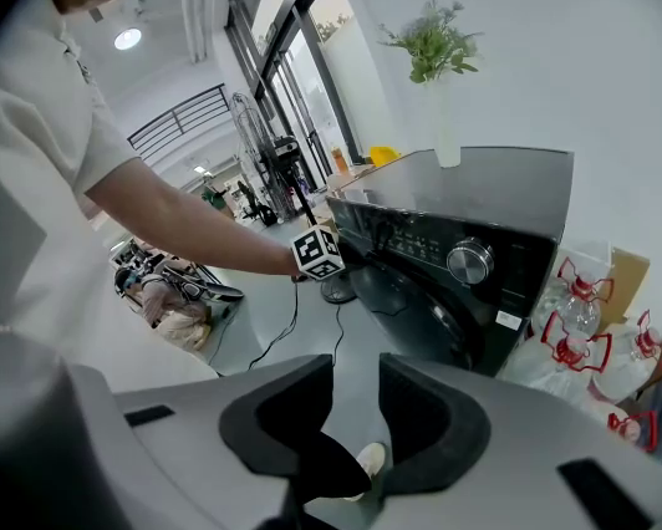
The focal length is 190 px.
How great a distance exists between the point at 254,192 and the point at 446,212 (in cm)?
436.7

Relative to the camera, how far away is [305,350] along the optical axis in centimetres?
119.9

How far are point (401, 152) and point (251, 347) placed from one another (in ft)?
5.828

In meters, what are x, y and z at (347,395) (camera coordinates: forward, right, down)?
(0.860, 0.073, 0.673)

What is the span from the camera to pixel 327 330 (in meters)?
1.254

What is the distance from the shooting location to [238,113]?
3.336m

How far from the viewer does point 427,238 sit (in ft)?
0.903

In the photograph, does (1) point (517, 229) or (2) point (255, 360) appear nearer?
(1) point (517, 229)

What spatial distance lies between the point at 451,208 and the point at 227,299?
7.424 feet

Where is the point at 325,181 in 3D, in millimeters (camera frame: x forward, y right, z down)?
(2828, -105, -1317)

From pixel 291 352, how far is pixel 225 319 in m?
1.062

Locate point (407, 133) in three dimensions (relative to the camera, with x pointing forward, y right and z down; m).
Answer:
(0.902, 0.422, -0.763)

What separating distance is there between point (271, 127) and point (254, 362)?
155.61 inches

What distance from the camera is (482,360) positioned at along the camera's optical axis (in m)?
0.322

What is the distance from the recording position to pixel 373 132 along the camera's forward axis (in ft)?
4.827

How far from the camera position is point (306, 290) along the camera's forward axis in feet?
5.566

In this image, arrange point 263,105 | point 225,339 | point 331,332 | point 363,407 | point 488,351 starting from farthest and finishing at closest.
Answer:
point 263,105 > point 225,339 > point 331,332 > point 363,407 > point 488,351

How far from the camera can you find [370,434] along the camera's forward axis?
0.663 m

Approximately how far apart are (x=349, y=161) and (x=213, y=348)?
2.377 metres

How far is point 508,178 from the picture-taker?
0.233 m

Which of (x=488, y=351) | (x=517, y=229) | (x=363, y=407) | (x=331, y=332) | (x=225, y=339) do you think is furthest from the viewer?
(x=225, y=339)

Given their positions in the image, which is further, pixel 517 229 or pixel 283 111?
pixel 283 111

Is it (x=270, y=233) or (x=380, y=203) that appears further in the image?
(x=270, y=233)
